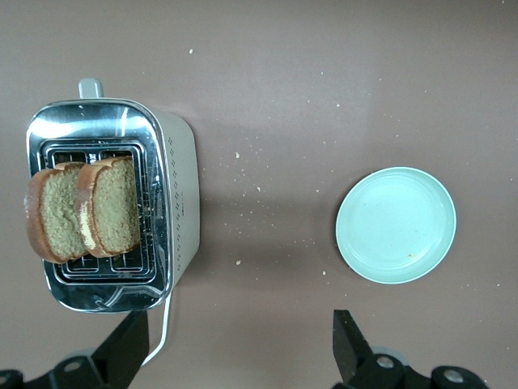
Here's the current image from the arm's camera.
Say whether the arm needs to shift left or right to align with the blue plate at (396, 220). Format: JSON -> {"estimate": "right"}
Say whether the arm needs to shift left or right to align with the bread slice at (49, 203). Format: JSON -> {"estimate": "left"}
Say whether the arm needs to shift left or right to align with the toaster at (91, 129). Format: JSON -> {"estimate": "left"}
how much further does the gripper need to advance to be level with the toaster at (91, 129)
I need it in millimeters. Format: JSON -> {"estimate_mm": 179}
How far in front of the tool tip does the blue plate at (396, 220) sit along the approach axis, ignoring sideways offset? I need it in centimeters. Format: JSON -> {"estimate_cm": 36.5}
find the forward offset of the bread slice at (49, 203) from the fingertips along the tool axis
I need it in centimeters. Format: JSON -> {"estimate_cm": 15.3}
